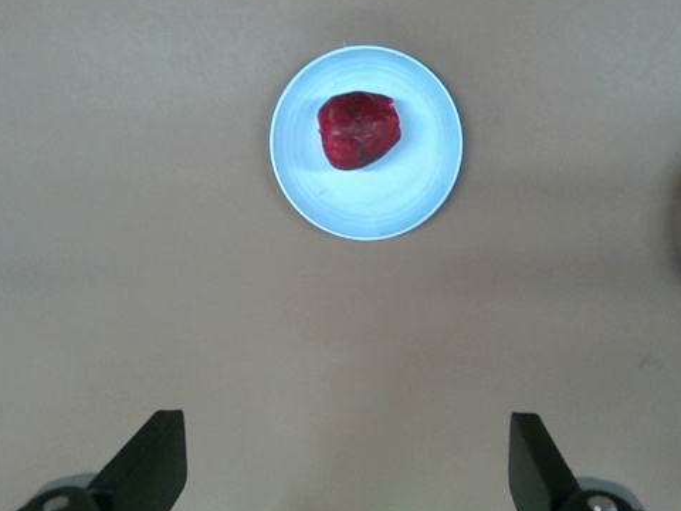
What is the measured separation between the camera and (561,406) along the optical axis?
648mm

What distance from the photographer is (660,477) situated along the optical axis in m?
0.662

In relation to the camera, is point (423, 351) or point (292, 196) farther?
point (423, 351)

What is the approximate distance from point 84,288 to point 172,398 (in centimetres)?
16.6

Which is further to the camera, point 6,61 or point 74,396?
point 74,396

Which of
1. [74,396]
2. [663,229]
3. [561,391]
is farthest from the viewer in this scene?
[74,396]

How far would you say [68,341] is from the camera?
2.232ft

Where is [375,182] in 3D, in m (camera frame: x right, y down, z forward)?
(0.038, -0.079, 0.593)

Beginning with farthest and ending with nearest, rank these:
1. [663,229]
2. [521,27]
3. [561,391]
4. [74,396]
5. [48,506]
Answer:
[74,396] → [561,391] → [663,229] → [521,27] → [48,506]

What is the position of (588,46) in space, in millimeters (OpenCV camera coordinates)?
(256, -217, 543)

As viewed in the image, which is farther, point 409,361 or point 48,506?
point 409,361

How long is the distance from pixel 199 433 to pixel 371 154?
411mm

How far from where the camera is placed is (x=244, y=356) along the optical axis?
2.186 feet

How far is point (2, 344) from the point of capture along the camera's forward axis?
0.689 meters

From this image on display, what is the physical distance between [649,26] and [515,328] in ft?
1.159

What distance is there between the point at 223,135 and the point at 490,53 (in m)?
0.296

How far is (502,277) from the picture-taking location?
61.4 centimetres

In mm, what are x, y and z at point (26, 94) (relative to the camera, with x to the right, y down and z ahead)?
(-336, -173, 607)

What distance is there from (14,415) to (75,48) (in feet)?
1.474

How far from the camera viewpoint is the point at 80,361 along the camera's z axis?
2.250ft

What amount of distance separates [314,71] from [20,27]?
313mm

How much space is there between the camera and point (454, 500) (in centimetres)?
69.4

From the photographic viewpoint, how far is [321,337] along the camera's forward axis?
0.651m
